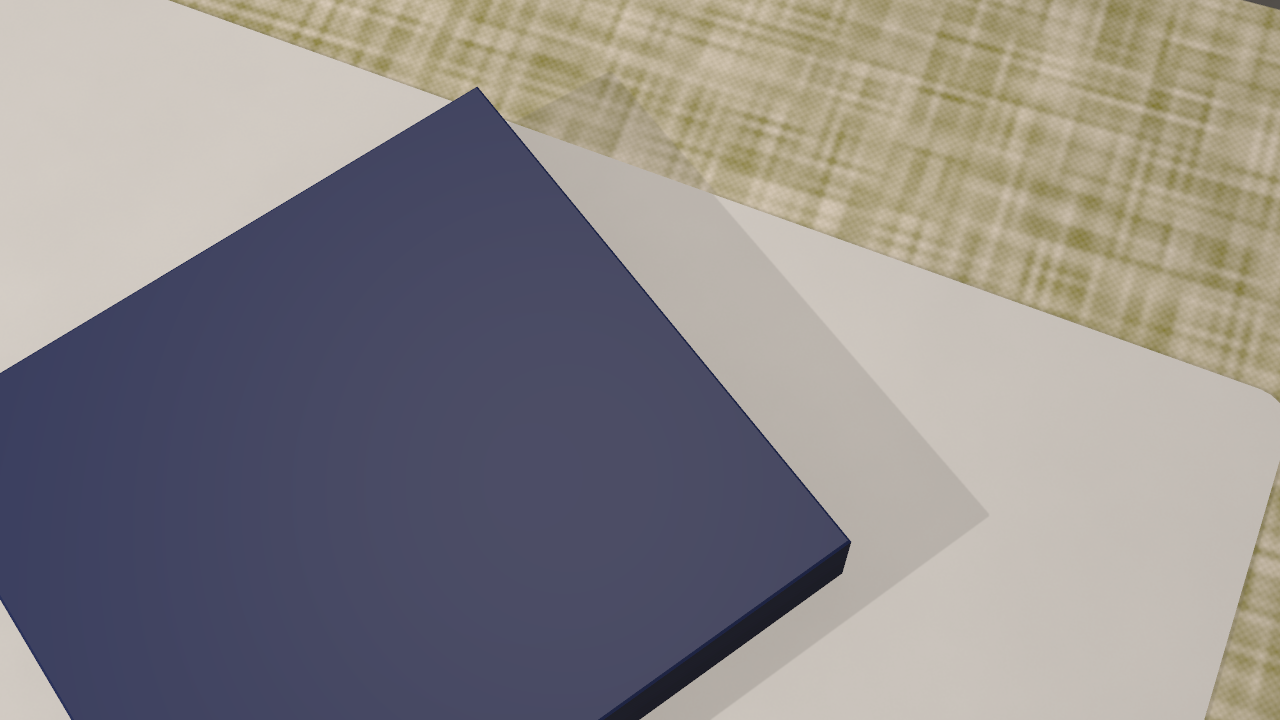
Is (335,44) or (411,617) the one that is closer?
(411,617)

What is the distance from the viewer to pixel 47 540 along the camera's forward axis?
1.744 ft

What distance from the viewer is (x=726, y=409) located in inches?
21.52

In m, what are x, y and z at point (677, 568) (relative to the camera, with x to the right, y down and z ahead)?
(0.011, 0.062, 0.525)

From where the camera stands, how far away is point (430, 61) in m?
0.642

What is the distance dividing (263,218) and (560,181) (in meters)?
0.105

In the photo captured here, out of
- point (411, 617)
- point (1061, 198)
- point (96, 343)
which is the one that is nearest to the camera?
point (411, 617)

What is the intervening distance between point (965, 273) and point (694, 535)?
14.5 centimetres

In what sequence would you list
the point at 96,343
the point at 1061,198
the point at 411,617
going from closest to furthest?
1. the point at 411,617
2. the point at 96,343
3. the point at 1061,198

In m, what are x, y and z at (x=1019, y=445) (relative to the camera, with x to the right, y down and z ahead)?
(0.123, 0.028, 0.574)

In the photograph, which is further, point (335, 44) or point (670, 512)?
point (335, 44)

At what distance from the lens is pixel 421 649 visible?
20.30 inches

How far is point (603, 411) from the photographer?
54.7 centimetres

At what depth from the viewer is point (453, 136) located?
59.0 cm

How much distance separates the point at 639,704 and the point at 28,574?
0.611ft

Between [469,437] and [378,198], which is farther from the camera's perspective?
[378,198]

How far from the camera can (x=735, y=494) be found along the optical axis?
53.5 cm

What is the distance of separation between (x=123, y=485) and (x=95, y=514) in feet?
0.039

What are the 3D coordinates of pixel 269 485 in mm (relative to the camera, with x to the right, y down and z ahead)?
(-113, 38, 538)

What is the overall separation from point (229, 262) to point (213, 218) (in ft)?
0.162

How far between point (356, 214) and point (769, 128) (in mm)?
152

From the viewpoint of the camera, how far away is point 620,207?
0.614m

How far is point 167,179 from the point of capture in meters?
0.621
